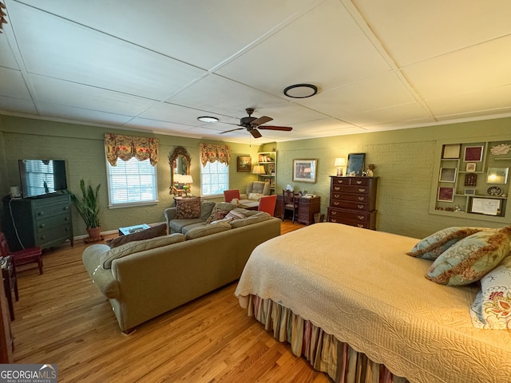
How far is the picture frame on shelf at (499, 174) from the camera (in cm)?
337.5
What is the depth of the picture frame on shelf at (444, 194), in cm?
385.0
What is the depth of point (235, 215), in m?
3.32
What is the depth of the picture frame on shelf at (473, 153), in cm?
356.6
